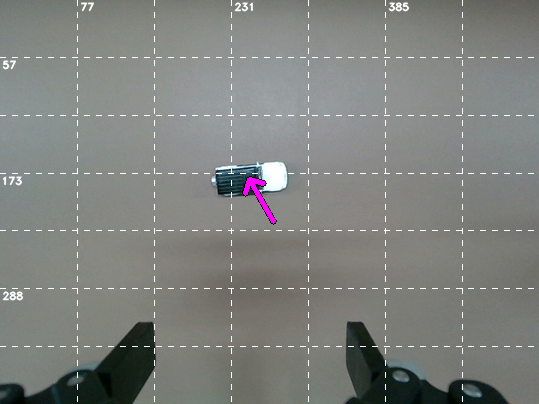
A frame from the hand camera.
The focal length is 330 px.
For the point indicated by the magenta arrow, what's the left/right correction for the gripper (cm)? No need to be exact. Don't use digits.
Left by three centimetres.

